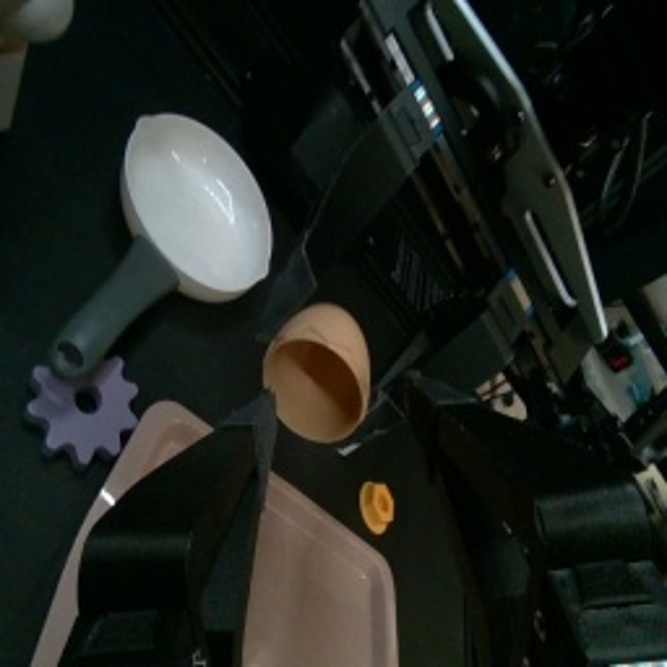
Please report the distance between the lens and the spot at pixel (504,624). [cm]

9.9 centimeters

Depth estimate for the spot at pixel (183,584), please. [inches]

2.7 inches

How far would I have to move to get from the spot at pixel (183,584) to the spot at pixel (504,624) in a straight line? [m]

0.076 meters

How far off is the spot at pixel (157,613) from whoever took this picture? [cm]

6.9 centimeters

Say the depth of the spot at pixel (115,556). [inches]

2.7 inches

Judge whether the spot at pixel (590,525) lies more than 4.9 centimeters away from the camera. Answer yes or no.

Yes

